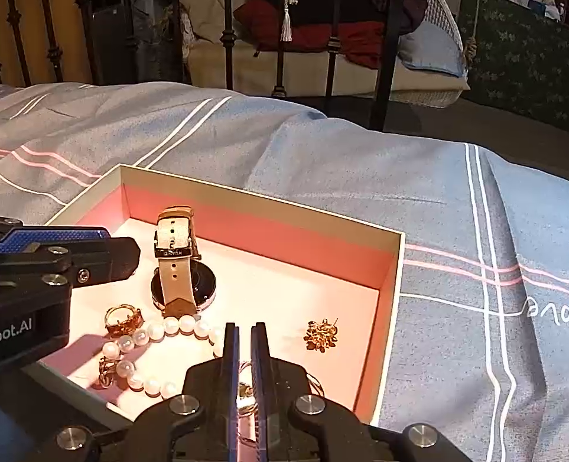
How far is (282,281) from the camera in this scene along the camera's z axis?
0.754 feet

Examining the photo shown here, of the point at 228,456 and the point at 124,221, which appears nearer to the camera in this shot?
the point at 228,456

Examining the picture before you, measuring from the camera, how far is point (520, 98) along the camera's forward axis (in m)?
1.894

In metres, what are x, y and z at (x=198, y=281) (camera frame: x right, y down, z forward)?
(-0.051, 0.030, 0.212)

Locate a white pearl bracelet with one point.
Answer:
(148, 340)

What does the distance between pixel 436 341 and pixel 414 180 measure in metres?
0.166

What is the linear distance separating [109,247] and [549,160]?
2126 mm

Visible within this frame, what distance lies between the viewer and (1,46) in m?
0.660

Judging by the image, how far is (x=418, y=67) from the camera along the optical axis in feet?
3.793

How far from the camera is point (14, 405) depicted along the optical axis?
13.7 cm

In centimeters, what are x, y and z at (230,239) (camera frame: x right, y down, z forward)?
(-3.7, 0.6, 24.5)

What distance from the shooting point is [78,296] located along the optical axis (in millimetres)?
203

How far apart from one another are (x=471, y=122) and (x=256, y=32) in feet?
4.157

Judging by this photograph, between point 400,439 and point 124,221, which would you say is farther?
point 124,221

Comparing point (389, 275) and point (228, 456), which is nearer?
point (228, 456)

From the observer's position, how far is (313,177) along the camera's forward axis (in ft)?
1.041

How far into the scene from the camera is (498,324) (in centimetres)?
21.2

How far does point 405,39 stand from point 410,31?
0.182ft
